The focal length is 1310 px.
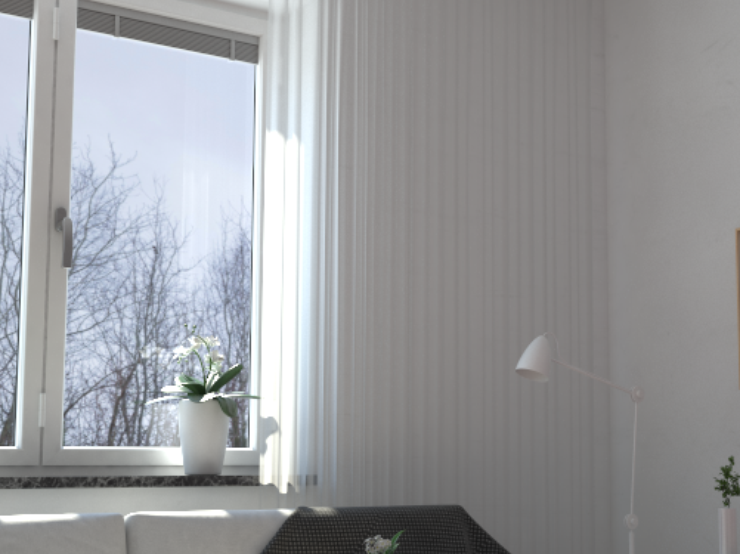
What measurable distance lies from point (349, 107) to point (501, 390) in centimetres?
105

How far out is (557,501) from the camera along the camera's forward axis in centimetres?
439

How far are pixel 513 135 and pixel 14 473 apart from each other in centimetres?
194

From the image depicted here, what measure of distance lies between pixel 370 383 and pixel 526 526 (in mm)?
764

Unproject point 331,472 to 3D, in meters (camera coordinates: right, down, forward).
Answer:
(-0.11, 0.59, 3.96)

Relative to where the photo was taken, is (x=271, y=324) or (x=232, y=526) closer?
(x=232, y=526)

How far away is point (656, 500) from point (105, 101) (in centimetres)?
222

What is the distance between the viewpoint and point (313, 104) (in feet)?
13.5

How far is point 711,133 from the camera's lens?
4347 mm

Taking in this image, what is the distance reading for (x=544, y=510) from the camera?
436cm

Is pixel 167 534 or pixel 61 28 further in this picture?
pixel 61 28

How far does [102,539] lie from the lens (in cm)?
332

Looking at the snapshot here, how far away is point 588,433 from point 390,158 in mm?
1185

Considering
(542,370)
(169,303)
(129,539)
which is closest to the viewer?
(129,539)

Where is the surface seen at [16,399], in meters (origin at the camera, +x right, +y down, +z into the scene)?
(-1.00, 0.35, 3.86)

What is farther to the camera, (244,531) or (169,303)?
(169,303)

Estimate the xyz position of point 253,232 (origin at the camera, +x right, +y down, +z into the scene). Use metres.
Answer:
(-0.37, -0.14, 4.31)

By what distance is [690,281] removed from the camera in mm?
4371

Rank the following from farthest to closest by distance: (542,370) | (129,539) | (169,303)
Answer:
1. (169,303)
2. (542,370)
3. (129,539)

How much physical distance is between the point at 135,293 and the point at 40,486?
74cm

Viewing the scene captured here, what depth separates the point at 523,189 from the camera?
4498 mm

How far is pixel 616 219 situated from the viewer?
4.73 meters

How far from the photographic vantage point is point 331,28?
4.16 m
